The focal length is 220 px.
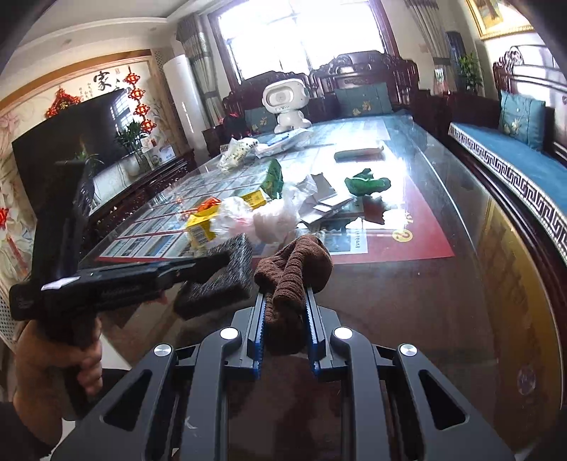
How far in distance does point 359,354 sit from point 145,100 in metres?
3.026

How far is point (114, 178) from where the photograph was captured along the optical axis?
1.731 meters

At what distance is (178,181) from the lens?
809mm

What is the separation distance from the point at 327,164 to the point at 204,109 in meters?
2.567

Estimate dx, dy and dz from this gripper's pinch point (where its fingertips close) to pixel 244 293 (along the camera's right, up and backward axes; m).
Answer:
(-0.027, -0.001, -0.016)

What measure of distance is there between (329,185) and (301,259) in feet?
0.744

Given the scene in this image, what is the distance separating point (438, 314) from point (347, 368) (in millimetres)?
125

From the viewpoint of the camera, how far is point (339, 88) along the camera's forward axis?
5.781ft

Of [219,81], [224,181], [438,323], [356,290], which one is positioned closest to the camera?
[438,323]

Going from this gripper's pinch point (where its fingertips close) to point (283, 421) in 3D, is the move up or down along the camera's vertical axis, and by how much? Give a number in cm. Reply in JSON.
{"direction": "down", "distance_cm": 8.3}

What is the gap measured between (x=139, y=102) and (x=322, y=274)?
2926 millimetres

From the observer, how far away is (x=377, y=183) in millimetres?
269

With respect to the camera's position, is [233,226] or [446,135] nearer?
[233,226]

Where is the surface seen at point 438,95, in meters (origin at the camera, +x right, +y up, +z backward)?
(1.130, 1.033, -1.005)

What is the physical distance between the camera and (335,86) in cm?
177.6

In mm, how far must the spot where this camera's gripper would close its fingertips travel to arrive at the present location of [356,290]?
82

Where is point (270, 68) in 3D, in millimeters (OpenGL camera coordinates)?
(-142, 1996, -1986)

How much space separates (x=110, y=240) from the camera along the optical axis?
0.502m

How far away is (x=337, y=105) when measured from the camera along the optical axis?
1.781 metres

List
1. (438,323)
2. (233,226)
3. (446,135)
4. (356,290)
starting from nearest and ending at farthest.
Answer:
(438,323) < (356,290) < (233,226) < (446,135)

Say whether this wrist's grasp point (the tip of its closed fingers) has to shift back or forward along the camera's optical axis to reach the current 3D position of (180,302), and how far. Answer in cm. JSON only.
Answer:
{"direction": "forward", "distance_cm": 2.4}

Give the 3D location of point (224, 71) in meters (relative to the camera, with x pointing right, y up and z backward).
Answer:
(-0.723, 2.095, -2.061)

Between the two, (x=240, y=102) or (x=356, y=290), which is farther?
(x=240, y=102)

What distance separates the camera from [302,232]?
274 mm

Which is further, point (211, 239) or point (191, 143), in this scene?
point (191, 143)

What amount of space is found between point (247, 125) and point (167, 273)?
2.431 metres

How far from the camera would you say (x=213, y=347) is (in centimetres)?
6.7
